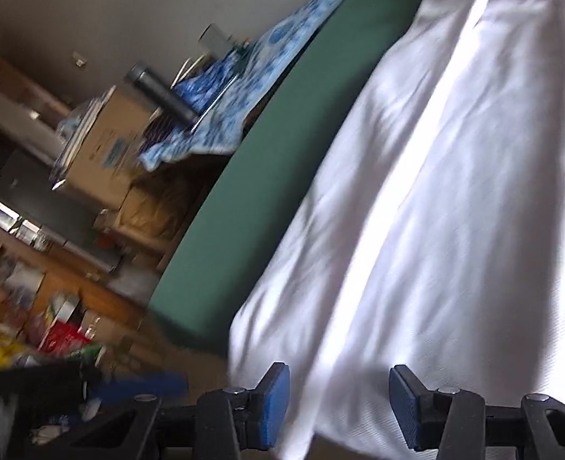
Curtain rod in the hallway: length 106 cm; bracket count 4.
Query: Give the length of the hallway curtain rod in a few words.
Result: 106 cm
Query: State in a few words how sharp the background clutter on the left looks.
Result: Blurry and out of focus
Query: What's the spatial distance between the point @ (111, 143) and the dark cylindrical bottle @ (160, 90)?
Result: 55.1 centimeters
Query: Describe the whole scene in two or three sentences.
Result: A pale cloth with soft folds is spread over a green surface, seen at a tilted angle. Dark gripper parts show along the bottom edge. In the blurry background there is a blue patterned fabric with a dark cylindrical object near it, along with boxes and other clutter.
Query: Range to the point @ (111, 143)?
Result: 133.2 centimeters
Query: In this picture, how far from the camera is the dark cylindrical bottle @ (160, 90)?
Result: 88.6 centimeters
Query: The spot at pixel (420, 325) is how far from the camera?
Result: 17.5 centimeters
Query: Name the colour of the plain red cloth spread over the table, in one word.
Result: White
